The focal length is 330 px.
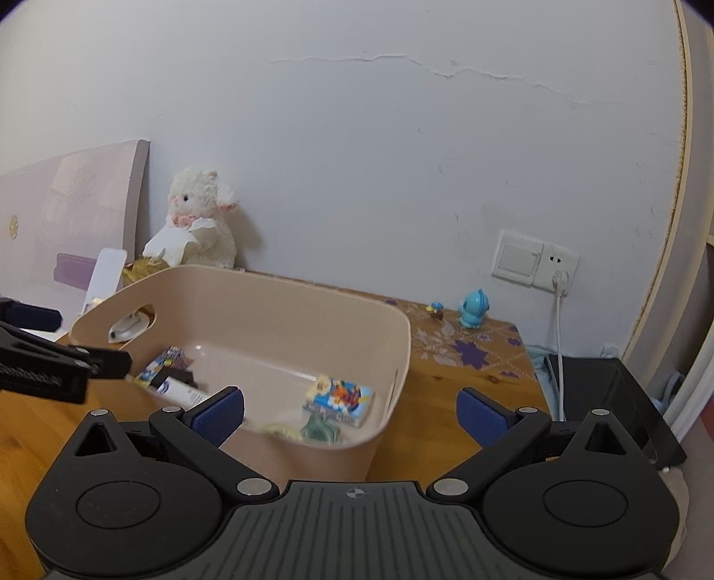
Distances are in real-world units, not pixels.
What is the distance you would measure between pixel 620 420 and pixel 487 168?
1.654 ft

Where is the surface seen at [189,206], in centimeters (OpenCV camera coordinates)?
(-29.8, -19.8, 53.9)

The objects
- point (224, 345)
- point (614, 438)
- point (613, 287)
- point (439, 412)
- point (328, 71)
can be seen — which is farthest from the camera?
point (613, 287)

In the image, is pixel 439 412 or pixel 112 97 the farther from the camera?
pixel 112 97

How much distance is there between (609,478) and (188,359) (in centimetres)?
44.0

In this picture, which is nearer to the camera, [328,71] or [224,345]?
[224,345]

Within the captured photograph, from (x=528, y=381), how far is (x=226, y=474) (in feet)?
1.62

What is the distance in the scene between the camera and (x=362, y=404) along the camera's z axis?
34.4 cm

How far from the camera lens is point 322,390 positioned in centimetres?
35.3

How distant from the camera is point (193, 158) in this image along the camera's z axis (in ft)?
2.00

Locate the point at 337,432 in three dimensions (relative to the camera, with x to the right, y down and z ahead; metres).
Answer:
(-0.013, 0.100, 0.272)

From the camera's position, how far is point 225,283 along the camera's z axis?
0.38 metres

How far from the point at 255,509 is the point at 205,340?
411 mm

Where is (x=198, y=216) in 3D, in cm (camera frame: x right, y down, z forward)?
(-28.3, -18.1, 55.1)

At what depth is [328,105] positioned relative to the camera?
0.52 meters

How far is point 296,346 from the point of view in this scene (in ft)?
1.28

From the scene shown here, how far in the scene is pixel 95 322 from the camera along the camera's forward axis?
0.26 metres

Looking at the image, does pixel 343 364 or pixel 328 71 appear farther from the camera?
pixel 328 71

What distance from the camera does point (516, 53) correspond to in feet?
1.32

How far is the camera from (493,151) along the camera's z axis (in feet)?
1.64

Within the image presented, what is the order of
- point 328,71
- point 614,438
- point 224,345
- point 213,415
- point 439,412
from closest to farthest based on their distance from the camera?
point 614,438
point 213,415
point 439,412
point 224,345
point 328,71

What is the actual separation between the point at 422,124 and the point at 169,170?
0.56m

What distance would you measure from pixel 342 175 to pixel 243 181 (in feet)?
0.68
